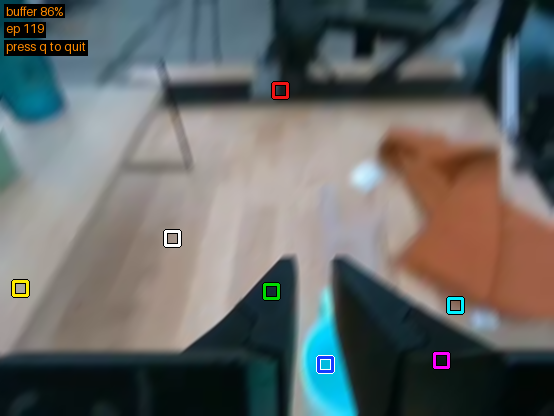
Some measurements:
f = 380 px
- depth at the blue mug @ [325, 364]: 32.3cm
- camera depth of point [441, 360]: 4.8cm
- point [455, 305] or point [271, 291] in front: point [271, 291]
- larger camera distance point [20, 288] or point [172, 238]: point [172, 238]
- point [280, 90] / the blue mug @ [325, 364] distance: 56.1cm
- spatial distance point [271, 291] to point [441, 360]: 4.0cm
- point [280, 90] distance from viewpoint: 74.4cm
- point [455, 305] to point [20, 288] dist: 41.1cm
